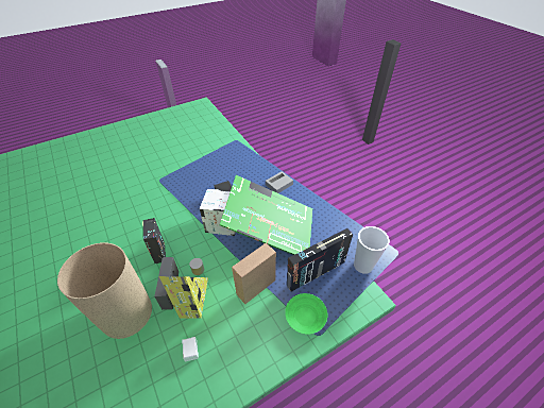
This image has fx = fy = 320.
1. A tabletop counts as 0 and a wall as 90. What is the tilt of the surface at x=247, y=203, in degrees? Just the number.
25
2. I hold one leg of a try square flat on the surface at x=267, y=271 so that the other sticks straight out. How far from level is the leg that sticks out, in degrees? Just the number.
0
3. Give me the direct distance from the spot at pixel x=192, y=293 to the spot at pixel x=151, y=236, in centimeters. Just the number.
19
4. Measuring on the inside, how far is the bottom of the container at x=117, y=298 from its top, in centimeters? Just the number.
18
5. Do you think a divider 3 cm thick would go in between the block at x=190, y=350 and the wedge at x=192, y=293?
Yes.
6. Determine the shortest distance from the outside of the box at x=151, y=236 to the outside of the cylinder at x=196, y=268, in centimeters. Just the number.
7
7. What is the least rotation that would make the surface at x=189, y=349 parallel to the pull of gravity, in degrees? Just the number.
89
